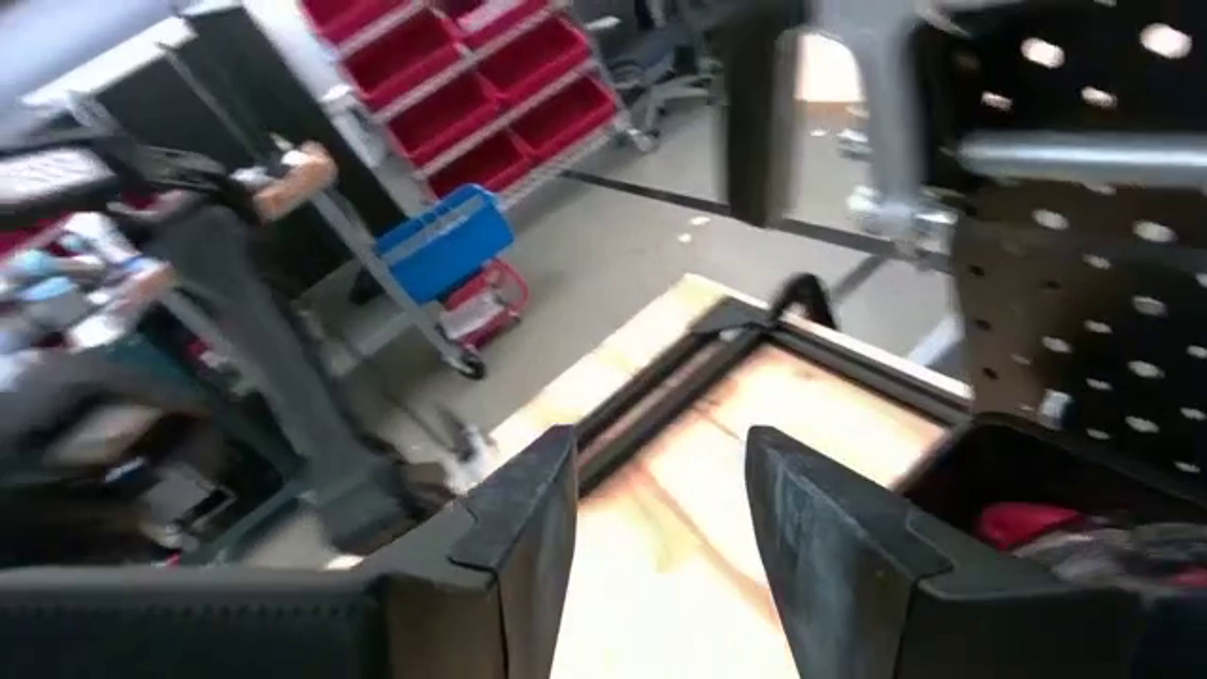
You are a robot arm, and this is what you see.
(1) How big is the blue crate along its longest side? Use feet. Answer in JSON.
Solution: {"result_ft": 1.6}
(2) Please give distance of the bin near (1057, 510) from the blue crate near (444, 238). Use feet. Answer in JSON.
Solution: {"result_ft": 7.9}
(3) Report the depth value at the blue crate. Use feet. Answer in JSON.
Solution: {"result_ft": 8.0}
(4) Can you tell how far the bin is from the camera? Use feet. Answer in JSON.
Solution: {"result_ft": 0.7}
